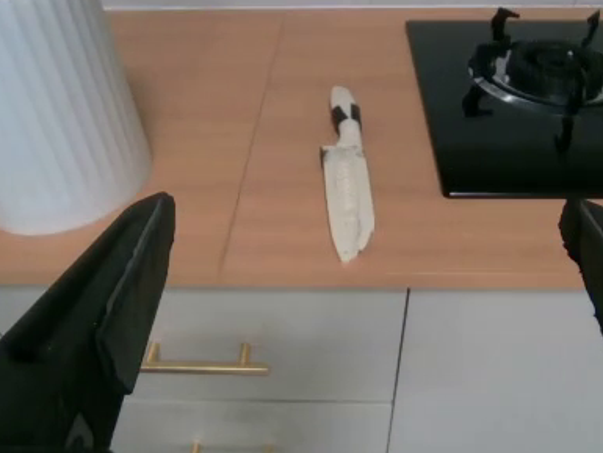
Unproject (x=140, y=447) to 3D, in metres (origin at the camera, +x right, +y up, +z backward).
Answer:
(-0.231, -0.319, -0.753)

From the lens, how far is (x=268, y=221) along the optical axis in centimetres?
46.4

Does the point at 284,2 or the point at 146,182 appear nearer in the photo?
the point at 146,182

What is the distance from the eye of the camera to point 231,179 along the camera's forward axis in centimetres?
51.1

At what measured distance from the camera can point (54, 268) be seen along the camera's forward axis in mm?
437

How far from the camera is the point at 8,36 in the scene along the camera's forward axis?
35.4 cm

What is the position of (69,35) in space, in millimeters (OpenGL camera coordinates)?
(-170, 141, -387)

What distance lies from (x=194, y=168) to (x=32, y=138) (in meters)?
0.161

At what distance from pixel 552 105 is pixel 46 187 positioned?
535 millimetres

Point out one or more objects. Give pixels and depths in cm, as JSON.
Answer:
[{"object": "knife", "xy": [348, 192], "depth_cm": 47.0}, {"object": "holder", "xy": [10, 83], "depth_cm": 37.0}]

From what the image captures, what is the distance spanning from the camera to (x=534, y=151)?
0.523 metres

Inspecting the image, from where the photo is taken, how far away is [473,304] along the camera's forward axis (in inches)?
17.79

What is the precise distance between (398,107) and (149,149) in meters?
0.284

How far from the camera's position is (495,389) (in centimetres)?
58.6

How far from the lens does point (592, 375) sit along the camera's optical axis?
548 millimetres

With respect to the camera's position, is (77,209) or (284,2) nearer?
(77,209)

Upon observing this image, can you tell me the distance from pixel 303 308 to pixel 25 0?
0.314m
